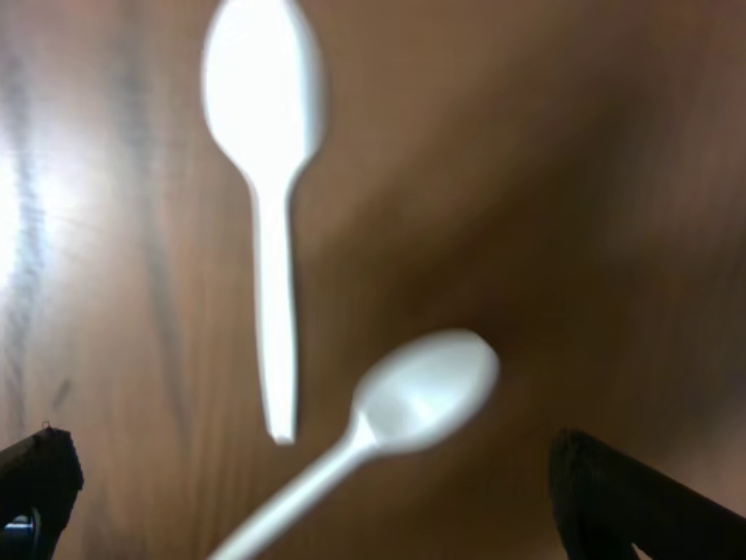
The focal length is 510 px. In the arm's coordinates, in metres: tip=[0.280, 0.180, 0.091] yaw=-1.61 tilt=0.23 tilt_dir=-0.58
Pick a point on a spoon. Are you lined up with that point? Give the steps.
Spoon: at (421, 391)
Where the gripper would land: (271, 299)
Gap right in the picture ≈ 0.061 m
Gap up in the picture ≈ -0.039 m
Picture right, in the arm's axes = (cos(yaw), sin(yaw)) = (cos(-1.61), sin(-1.61)) = (-0.039, -0.999)
Picture up, in the arm's axes = (-sin(yaw), cos(yaw)) = (0.999, -0.039)
Move = gap right · picture right + gap up · picture up = 0.061 · (-0.039, -0.999) + (-0.039) · (0.999, -0.039) = (-0.041, -0.059) m
New position = tip + move = (0.280, 0.180) + (-0.041, -0.059) = (0.239, 0.121) m
Distance to move = √((-0.041)² + (-0.059)²) = 0.072 m
Lined up (within 0.02 m)? 0.072 ≥ 0.02, so no
